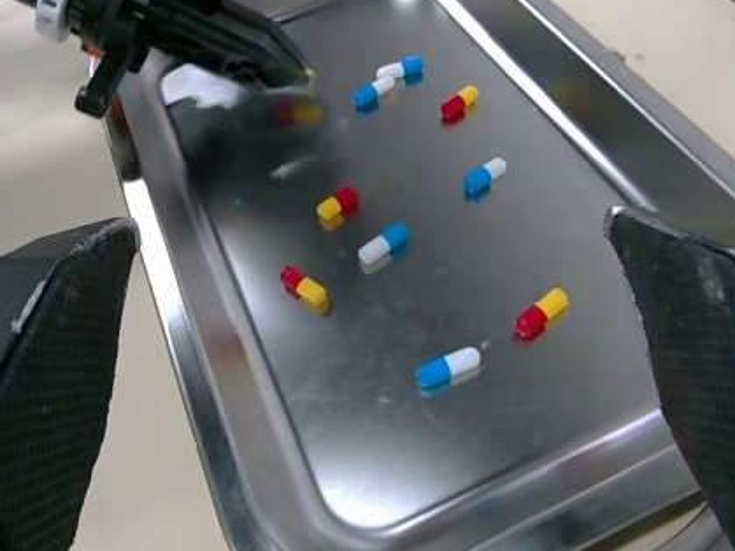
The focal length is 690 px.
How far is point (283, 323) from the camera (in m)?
0.26
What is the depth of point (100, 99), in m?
0.28
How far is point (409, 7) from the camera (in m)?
0.36
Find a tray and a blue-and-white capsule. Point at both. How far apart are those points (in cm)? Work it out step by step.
Tray: pixel (369, 492), depth ≈ 21.2 cm
Blue-and-white capsule: pixel (451, 365), depth ≈ 23.2 cm
Gap in the image plane ≈ 4.6 cm
Depth gap = 23.2 - 21.2 = 2.0 cm
Distance = √(gap in the image plane² + depth gap²) = √(4.6² + 2.0²) = 5.0 cm
